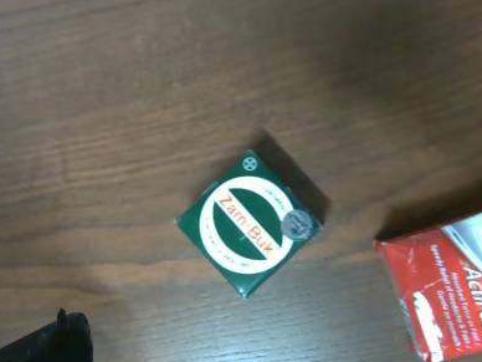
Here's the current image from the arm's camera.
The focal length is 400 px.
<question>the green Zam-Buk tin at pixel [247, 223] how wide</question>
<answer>Best guess: 6.1 centimetres.</answer>
